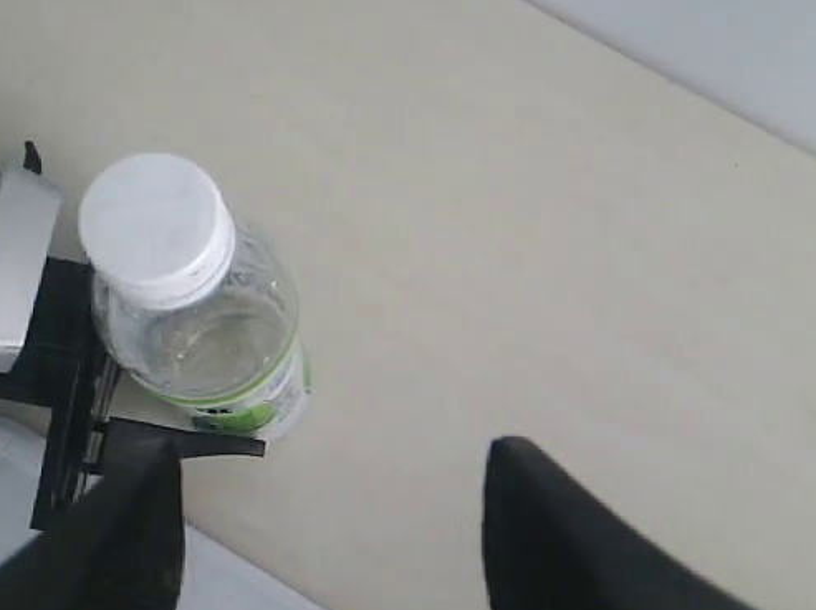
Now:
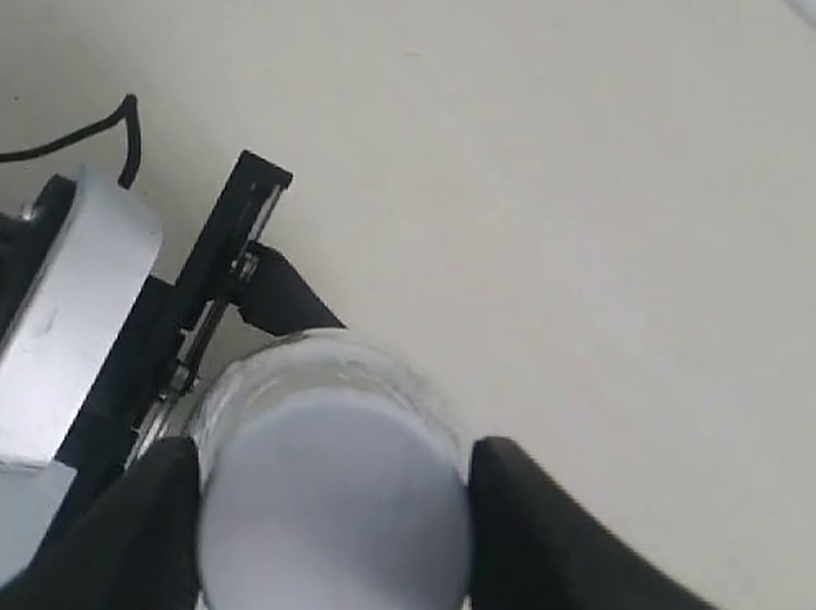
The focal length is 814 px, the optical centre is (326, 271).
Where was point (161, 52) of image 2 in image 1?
[58, 130]
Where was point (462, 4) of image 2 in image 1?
[279, 37]
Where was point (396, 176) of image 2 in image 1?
[261, 173]
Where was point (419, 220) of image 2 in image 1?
[287, 200]
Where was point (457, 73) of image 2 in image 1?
[288, 87]
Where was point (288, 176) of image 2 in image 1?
hidden
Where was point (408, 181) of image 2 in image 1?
[271, 174]
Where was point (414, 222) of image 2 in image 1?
[283, 202]
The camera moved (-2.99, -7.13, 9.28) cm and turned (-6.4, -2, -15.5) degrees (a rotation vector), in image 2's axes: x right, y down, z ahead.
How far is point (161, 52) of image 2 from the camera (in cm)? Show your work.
Match in image 1: (58, 130)
Lens distortion: small
Without the rotation = (58, 130) rotated by (6.4, 2, 15.5) degrees = (142, -28)
Parallax in y = -28 - 52 = -80 px
Pixels from centre = -28 - 271 = -299 px
Depth = (focal length * move down - pixels from centre * move ahead) / parallax = (814 * (-7.13) - (-299) * 9.28) / (-80) = (-5803.82 - (-2774.72)) / (-80) = -3029.1 / (-80) = 37.9 cm
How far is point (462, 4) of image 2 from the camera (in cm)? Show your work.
Match in image 1: (279, 37)
Lens distortion: small
Without the rotation = (279, 37) rotated by (6.4, 2, 15.5) degrees = (385, -64)
Parallax in x = 385 - 462 = -77 px
Pixels from centre = 385 - 326 = 59 px
Depth = (focal length * move right - pixels from centre * move ahead) / parallax = (814 * (-2.99) - 59 * 9.28) / (-77) = (-2433.86 - 547.52) / (-77) = -2981.38 / (-77) = 38.7 cm
